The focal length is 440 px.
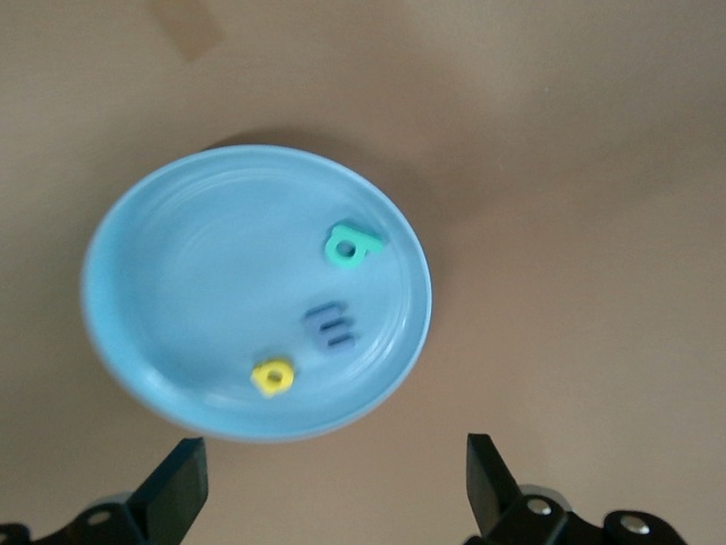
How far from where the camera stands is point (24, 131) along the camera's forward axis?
221 millimetres

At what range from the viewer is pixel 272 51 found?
8.59 inches

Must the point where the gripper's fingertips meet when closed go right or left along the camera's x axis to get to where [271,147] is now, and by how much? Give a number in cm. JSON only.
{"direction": "left", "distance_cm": 3.6}

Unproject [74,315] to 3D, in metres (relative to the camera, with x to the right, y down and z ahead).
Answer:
(-0.181, 0.023, 0.270)

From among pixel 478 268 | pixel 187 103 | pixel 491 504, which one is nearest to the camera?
pixel 491 504

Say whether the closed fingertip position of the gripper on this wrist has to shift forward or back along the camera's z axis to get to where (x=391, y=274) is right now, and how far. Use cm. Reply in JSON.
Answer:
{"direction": "forward", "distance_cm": 10.9}

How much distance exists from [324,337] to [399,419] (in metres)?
0.104

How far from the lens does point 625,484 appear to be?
41.9 cm

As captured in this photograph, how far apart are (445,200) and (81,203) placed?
0.206 m

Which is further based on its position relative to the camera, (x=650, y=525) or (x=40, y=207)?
(x=40, y=207)

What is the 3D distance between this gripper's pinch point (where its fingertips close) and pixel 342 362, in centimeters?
13.9

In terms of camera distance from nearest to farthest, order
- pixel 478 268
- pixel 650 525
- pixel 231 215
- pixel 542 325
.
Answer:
pixel 650 525 → pixel 231 215 → pixel 478 268 → pixel 542 325

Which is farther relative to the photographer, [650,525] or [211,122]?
[211,122]

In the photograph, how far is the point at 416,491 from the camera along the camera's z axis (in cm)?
38.5

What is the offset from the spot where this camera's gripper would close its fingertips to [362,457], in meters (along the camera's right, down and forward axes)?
(0.007, 0.084, 0.193)

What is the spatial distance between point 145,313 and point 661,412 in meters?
0.416

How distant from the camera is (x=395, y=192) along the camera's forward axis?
0.850 ft

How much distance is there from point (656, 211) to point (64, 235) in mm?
364

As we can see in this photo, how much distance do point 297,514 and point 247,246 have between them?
256mm

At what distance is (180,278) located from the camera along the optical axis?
0.262 m

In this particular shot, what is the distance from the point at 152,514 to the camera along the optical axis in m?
0.114

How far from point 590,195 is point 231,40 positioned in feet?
0.739

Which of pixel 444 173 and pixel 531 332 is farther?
pixel 531 332

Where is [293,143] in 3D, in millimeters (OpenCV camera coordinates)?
(-40, -73, 240)

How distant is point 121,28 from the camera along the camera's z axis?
8.12 inches

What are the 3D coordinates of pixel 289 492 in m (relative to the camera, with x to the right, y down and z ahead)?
(-0.064, 0.180, 0.366)

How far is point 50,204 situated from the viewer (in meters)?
0.239
